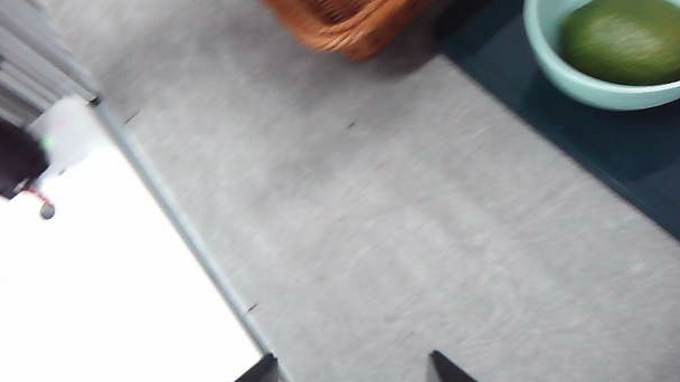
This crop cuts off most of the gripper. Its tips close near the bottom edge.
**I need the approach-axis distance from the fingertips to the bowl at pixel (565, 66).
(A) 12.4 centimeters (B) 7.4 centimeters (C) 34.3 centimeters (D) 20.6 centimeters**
(D)

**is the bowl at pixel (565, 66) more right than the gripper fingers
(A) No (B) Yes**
(B)

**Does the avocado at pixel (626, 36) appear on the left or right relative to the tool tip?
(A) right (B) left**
(A)

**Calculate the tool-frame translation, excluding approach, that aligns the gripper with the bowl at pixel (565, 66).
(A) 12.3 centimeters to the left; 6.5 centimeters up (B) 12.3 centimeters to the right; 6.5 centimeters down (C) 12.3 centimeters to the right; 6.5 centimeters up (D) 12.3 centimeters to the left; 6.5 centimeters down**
(C)

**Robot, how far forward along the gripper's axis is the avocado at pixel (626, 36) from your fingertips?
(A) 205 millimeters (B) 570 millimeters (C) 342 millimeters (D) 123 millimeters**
(A)

